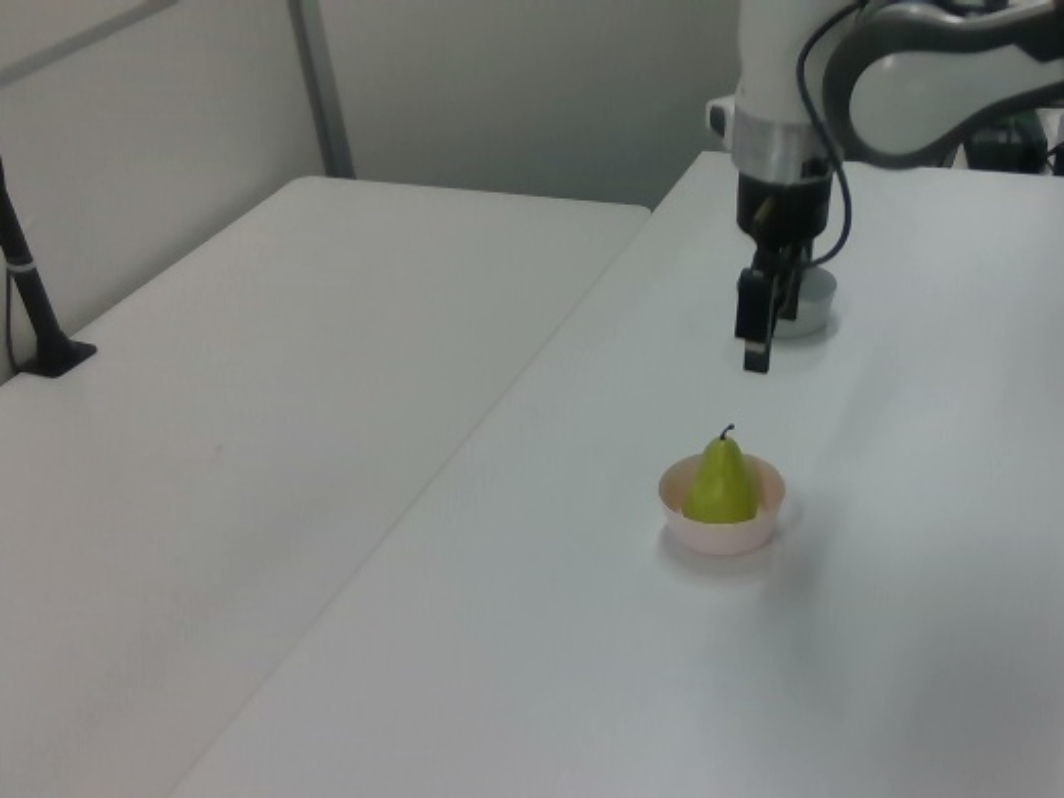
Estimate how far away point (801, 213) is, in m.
0.971
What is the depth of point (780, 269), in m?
1.002
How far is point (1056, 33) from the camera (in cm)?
76.9
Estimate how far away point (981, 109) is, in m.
0.801
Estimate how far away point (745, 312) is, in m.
0.994
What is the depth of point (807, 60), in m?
0.887
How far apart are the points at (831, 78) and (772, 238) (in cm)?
17.7
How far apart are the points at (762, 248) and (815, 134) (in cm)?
10.5
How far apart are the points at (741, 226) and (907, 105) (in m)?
0.223
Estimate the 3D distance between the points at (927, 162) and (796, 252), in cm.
20.8
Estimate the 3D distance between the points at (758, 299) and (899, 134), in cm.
21.2
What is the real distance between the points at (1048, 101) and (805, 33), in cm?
18.0
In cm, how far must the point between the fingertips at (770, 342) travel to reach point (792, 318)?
4.4
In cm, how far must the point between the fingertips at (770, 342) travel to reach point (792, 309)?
4.5
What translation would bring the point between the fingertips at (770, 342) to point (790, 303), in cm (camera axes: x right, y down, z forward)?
2.0, -3.7, 2.0
